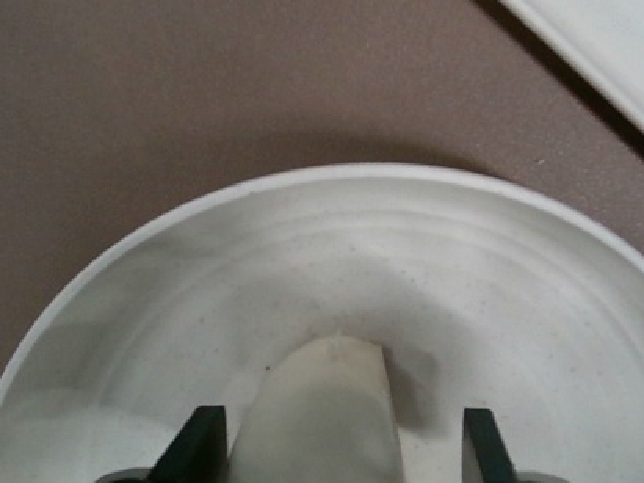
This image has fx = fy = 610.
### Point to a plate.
(502, 272)

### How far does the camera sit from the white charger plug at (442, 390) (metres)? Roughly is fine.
can't see any white charger plug

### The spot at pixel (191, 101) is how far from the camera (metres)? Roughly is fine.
0.15

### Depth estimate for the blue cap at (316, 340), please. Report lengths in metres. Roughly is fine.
blue cap not visible

